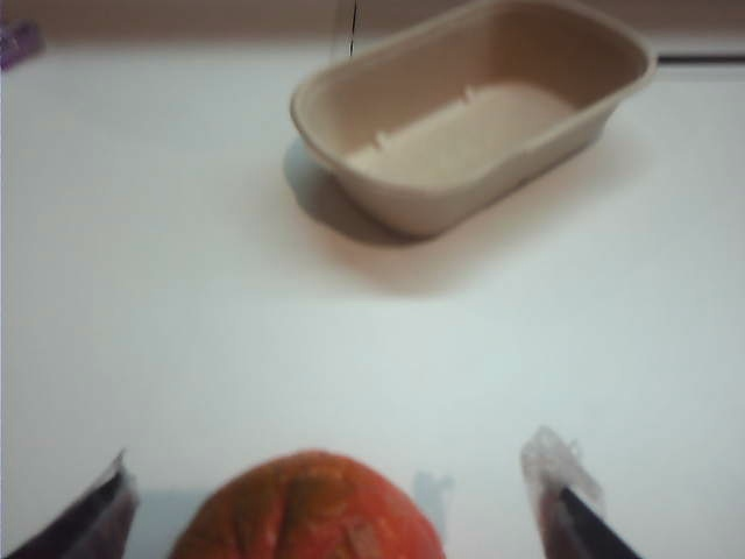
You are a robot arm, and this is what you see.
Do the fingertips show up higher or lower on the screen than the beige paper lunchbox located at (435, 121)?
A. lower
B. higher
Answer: A
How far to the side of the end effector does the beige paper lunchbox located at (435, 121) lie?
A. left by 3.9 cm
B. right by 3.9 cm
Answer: B
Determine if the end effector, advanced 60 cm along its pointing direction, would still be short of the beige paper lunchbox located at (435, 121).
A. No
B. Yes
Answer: A
